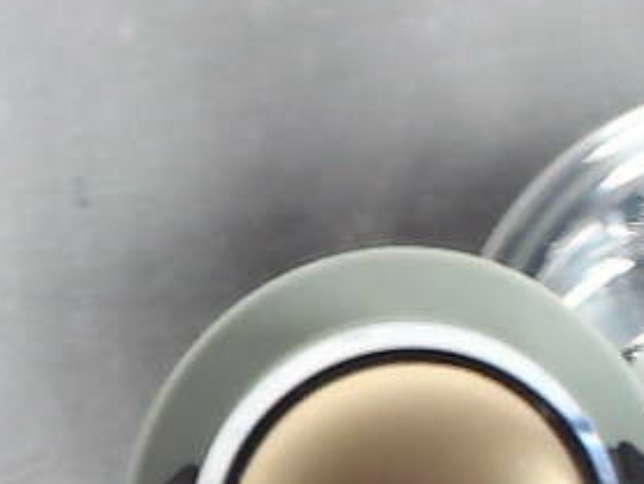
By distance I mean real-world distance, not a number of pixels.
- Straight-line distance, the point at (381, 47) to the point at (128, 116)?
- Approximately 0.121 m.
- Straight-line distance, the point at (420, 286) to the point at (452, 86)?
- Approximately 0.374 m.
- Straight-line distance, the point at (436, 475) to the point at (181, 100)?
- Approximately 0.407 m.
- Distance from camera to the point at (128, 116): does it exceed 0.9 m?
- No.
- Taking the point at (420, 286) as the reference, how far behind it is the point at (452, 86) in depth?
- Approximately 0.362 m.
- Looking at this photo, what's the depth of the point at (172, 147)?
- Approximately 0.484 m.
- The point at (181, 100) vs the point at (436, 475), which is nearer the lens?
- The point at (436, 475).
